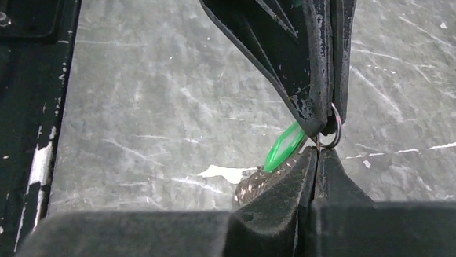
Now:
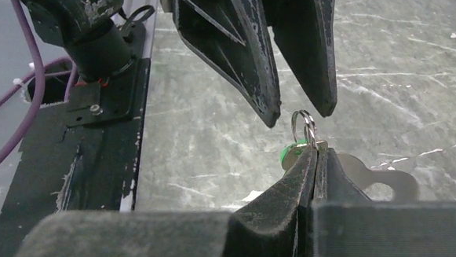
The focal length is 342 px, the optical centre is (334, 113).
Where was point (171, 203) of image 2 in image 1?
[106, 165]
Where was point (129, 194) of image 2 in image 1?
[48, 146]
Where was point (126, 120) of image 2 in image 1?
[47, 42]
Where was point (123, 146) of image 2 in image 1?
[41, 78]
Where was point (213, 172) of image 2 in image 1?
[165, 134]
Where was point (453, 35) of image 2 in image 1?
[442, 25]
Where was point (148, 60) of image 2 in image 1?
out of view
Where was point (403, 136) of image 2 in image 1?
[382, 128]
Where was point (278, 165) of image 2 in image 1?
[244, 140]
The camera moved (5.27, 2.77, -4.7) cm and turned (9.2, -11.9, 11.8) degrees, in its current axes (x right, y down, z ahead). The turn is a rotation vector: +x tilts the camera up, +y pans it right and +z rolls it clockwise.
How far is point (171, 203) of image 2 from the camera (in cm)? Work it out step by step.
Match in image 1: (106, 165)
Lens distortion: small
Corrected for the turn = (106, 165) rotated by (-9.2, 11.9, -11.8) degrees = (209, 251)
Shift in y = 251 − 203 = 48 px
Pixels from centre = 251 − 113 = 138 px
Depth = (focal length × move down − pixels from centre × move ahead) ÷ shift = (342 × 2.77 − 138 × (-4.7)) ÷ 48 = (947.34 − (-648.6)) ÷ 48 = 1595.94 ÷ 48 = 33.2 cm
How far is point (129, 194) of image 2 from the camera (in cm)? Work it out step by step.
Match in image 1: (48, 146)
Lens distortion: small
Corrected for the turn = (48, 146) rotated by (-9.2, 11.9, -11.8) degrees = (160, 241)
Shift in y = 241 − 194 = 47 px
Pixels from centre = 241 − 113 = 128 px
Depth = (focal length × move down − pixels from centre × move ahead) ÷ shift = (342 × 2.77 − 128 × (-4.7)) ÷ 47 = (947.34 − (-601.6)) ÷ 47 = 1548.94 ÷ 47 = 33.0 cm
